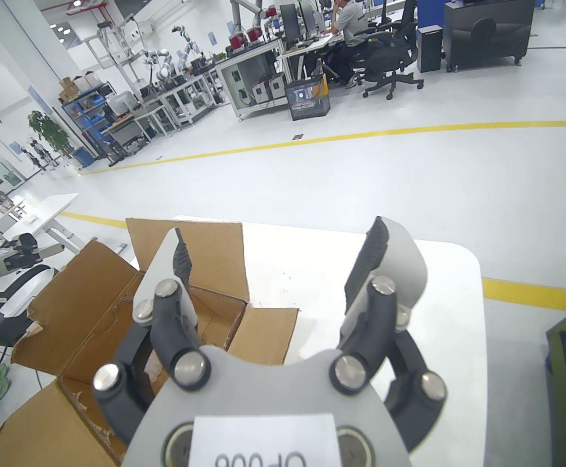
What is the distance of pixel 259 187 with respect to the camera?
6.553 ft

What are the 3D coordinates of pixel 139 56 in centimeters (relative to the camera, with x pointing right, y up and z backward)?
(-303.2, 387.7, -454.3)

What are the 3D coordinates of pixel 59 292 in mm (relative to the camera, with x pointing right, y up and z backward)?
(-365, -112, -345)

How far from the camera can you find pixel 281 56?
259.5 cm

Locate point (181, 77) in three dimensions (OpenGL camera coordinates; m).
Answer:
(-1.979, 3.239, -4.443)

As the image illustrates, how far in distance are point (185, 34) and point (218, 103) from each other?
149.6 centimetres

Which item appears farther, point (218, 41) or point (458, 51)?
point (218, 41)

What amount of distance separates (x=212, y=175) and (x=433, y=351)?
2.522m

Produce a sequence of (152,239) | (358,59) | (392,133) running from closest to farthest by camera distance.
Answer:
(152,239)
(392,133)
(358,59)

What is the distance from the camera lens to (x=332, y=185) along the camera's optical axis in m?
1.678

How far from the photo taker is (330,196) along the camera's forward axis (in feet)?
5.229

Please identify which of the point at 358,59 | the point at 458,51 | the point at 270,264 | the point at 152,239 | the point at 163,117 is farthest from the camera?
the point at 163,117

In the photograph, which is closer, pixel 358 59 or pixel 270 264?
pixel 270 264

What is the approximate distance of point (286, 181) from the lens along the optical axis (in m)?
1.925

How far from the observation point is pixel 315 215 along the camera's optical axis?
151.0cm

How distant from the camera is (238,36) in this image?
2991 millimetres

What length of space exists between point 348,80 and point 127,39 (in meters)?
5.358

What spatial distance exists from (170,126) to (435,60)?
16.693 feet

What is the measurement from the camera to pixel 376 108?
2.333 m

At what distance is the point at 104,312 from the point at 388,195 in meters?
1.552

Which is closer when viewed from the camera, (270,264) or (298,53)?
(270,264)

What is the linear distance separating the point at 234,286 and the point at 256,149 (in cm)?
250.9

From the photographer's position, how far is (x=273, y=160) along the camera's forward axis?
2268mm
